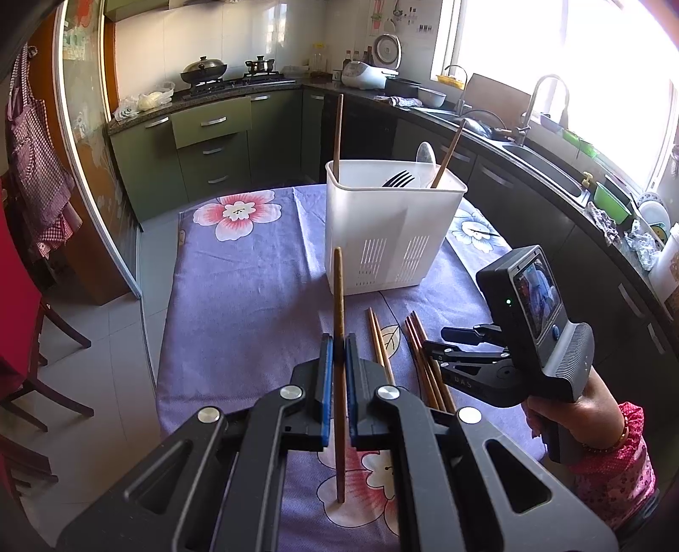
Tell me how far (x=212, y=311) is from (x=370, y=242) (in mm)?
209

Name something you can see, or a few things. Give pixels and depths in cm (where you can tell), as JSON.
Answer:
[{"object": "dark chopstick", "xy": [338, 297]}, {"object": "white utensil holder", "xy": [382, 229], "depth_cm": 25.5}]

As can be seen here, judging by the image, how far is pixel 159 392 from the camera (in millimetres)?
221

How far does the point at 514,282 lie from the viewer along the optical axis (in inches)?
5.59

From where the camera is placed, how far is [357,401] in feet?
0.246

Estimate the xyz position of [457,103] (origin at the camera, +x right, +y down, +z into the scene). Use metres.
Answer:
(0.641, -0.926, 1.053)

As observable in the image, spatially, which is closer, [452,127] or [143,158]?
[452,127]

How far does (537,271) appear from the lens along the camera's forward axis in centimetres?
16.0

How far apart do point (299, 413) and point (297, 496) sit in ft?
0.617

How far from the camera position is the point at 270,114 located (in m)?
1.404

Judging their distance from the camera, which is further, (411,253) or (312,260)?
(312,260)

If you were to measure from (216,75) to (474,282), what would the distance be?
6.003 ft

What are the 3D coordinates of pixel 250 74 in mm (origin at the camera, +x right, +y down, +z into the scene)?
(-614, -1442, 1359)

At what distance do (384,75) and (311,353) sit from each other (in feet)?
5.092

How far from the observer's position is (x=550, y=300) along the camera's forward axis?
0.155 meters

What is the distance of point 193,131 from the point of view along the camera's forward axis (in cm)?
113.3

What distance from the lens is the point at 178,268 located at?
344 mm

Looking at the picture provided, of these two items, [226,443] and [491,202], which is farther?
[491,202]
